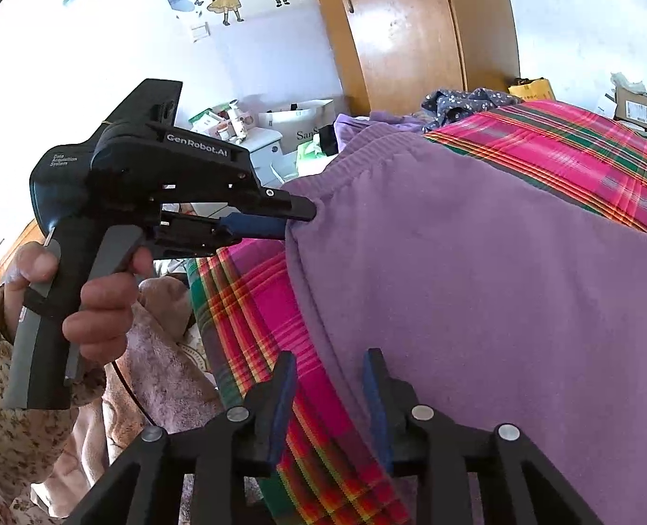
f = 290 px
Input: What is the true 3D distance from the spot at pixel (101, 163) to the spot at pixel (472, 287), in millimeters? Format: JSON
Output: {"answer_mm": 191}
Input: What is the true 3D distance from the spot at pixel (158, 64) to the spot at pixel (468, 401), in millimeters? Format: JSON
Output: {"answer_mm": 1558}
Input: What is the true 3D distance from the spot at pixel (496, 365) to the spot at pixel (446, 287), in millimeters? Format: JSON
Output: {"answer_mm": 47}
